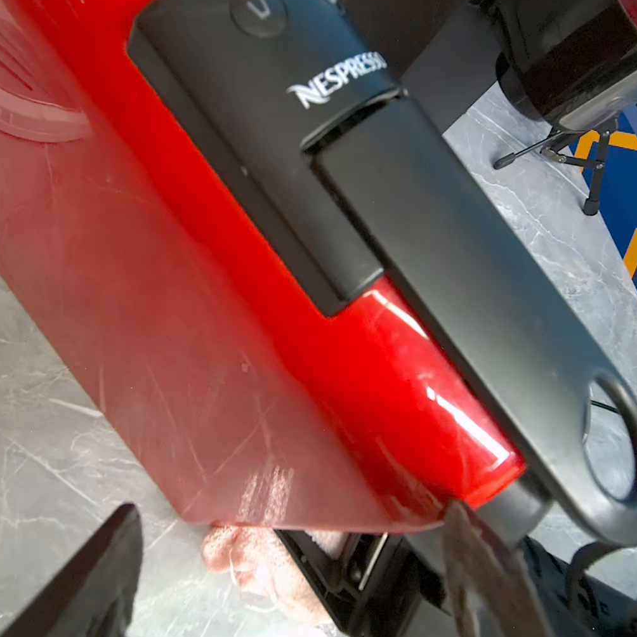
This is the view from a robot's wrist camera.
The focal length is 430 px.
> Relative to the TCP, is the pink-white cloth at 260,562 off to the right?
No.
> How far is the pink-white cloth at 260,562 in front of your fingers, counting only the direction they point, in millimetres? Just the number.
83
